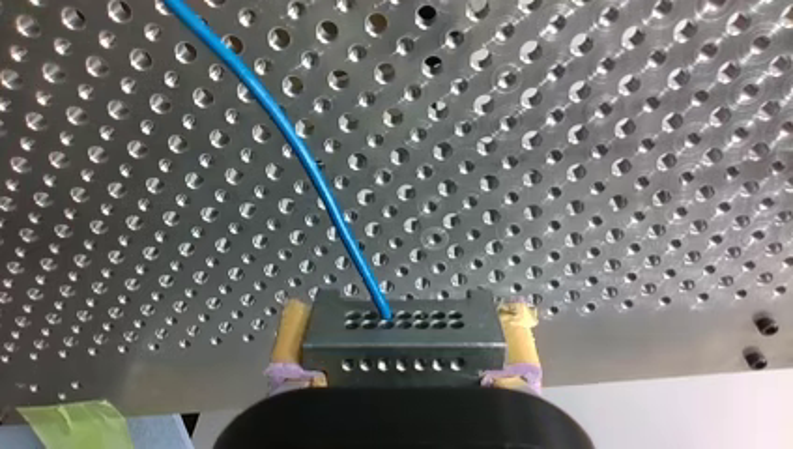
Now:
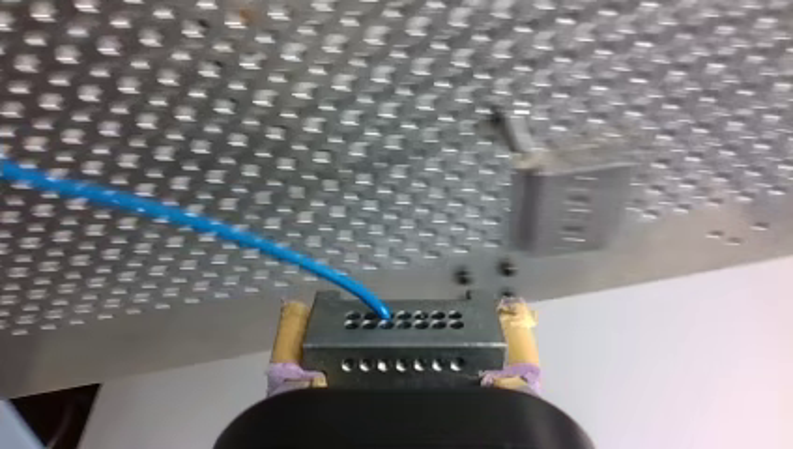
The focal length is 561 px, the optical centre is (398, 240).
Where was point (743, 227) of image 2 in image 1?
out of view
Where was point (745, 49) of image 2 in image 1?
out of view
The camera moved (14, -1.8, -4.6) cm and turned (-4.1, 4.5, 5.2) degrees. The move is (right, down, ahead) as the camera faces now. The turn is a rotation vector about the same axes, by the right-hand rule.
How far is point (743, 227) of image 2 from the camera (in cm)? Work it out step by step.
In image 1: out of view, so can't triangulate
Depth ≈ 37.5 cm
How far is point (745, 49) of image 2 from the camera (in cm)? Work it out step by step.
In image 1: out of view, so can't triangulate
Depth ≈ 28.7 cm
